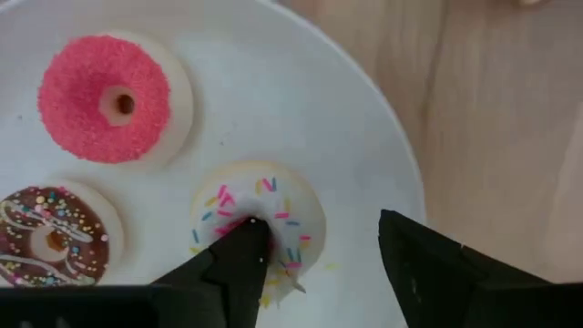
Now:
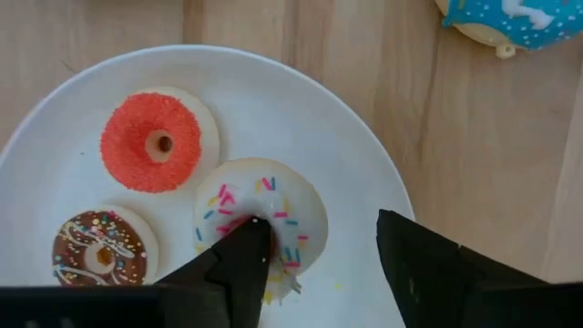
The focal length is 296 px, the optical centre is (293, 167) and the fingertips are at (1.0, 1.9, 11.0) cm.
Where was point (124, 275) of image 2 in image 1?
[80, 263]
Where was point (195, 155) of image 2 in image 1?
[163, 116]
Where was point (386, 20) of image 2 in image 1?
out of view
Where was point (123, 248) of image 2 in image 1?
[78, 231]
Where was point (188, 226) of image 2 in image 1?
[158, 202]
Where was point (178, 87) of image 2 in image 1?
[136, 31]
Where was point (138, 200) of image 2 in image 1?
[95, 173]
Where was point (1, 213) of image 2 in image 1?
out of view
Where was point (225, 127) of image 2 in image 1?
[200, 83]
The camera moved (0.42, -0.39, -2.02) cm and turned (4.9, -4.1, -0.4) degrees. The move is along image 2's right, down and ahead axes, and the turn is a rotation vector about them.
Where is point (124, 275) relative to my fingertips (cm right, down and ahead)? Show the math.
Same point in image 1: (80, 263)
Lens distortion: small
Without the rotation = (80, 263) rotated by (-4.9, 4.1, 0.4) degrees = (104, 285)
Shift in x = 104 - 124 = -20 px
Pixels from centre = 104 - 293 = -189 px
Depth = (focal length × move right - pixels from centre × move ahead) / shift = (296 × 0.42 - (-189) × (-2.02)) / (-20) = (124.32 - 381.78) / (-20) = -257.46 / (-20) = 12.9 cm
Right of the camera ≈ -7.5 cm
Down from the camera ≈ 4.8 cm
Offset = (right, down, depth) - fingertips = (-7.5, 4.8, 12.9) - (1.0, 1.9, 11.0) = (-8.5, 2.9, 1.9) cm
Would closing now pinch that exact spot? no
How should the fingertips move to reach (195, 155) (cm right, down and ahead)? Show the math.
Same point in image 1: (163, 116)
Lens distortion: small
Without the rotation = (163, 116) rotated by (-4.9, 4.1, 0.4) degrees = (189, 142)
Shift in y = 142 - 155 = -13 px
Pixels from centre = 142 - 167 = -25 px
Depth = (focal length × move down - pixels from centre × move ahead) / shift = (296 × (-0.39) - (-25) × (-2.02)) / (-13) = (-115.44 - 50.5) / (-13) = -165.94 / (-13) = 12.8 cm
Right of the camera = (x - centre x) × depth / focal length = (195 - 293) × 12.8 / 296 = -4.2 cm
Down from the camera = (y - centre y) × depth / focal length = (155 - 167) × 12.8 / 296 = -0.5 cm
Offset = (right, down, depth) - fingertips = (-4.2, -0.5, 12.8) - (1.0, 1.9, 11.0) = (-5.2, -2.4, 1.8) cm
Would closing now pinch that exact spot? no
